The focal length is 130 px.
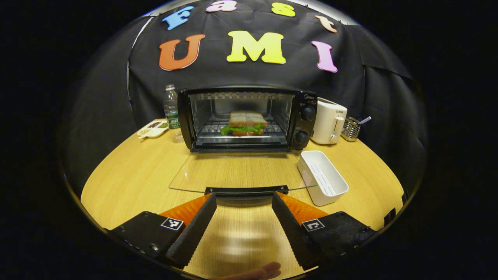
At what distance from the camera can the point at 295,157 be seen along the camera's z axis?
30.9 cm

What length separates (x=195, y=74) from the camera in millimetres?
539

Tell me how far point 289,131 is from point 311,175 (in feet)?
0.445

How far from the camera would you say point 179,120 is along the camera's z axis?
0.829 feet

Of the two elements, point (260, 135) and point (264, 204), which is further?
point (260, 135)

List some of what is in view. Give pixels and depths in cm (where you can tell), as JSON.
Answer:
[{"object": "empty white tray", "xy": [322, 177], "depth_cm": 23.3}, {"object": "white toaster", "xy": [329, 120], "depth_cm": 31.1}, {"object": "wooden table", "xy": [128, 171]}, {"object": "divided snack dish", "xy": [153, 129], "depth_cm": 41.7}, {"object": "water bottle", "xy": [171, 113]}, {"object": "wire holder", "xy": [351, 128]}]

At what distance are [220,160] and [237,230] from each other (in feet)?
0.620

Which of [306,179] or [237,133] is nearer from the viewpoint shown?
[306,179]

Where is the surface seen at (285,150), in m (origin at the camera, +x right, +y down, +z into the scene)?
(0.100, 0.024, 0.311)

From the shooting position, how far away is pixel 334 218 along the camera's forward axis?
0.198 ft

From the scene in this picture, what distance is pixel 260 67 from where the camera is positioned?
0.549m

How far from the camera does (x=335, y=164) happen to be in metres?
0.278

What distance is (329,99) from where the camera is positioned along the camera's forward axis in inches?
24.44

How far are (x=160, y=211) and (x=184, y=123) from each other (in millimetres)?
222

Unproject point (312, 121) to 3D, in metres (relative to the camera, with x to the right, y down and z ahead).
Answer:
(0.157, -0.058, 0.266)

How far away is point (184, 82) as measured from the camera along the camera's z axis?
1.813 ft

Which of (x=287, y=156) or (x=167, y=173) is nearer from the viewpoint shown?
(x=167, y=173)

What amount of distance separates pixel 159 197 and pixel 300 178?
30.0cm
